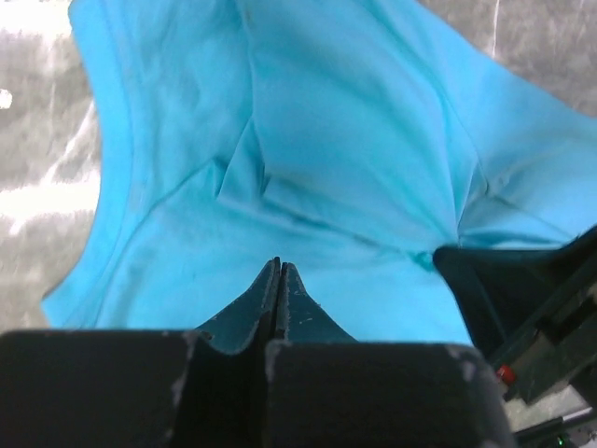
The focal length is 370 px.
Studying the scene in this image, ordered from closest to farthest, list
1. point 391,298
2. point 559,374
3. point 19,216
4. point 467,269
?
point 559,374, point 19,216, point 467,269, point 391,298

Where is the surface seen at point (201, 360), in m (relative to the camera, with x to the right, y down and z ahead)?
(-0.011, 0.015, 0.040)

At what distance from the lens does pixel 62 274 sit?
0.199 m

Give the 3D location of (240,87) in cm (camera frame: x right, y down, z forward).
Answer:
(-2.9, -7.0, 18.4)

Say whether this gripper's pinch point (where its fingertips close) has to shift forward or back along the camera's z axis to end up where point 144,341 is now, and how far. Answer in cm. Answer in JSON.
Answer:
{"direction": "back", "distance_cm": 11.6}

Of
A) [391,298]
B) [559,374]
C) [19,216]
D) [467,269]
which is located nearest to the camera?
[559,374]

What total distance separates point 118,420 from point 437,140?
22.1cm

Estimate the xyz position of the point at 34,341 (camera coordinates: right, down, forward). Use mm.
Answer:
(-24, 11, 33)

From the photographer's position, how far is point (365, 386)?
31 millimetres

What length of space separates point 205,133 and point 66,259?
10.2cm

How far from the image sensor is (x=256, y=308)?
95mm

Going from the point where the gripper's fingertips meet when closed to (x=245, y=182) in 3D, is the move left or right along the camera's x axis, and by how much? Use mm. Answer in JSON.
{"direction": "left", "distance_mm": 23}

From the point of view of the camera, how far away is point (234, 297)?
0.788ft

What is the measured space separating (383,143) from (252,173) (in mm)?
78

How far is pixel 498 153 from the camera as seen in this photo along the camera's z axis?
249 millimetres

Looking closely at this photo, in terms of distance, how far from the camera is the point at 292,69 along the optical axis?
0.186 meters

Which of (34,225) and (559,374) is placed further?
(34,225)

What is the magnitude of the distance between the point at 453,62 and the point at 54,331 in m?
0.229

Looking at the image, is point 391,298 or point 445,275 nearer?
point 445,275

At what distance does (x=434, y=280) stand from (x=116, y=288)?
22.6 cm

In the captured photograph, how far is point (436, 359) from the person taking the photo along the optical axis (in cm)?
3.2

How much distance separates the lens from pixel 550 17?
221 millimetres

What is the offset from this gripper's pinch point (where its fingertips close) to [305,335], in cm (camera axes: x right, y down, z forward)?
(0.8, 0.5, -7.2)

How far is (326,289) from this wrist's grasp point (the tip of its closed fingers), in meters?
0.116

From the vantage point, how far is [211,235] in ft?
0.708
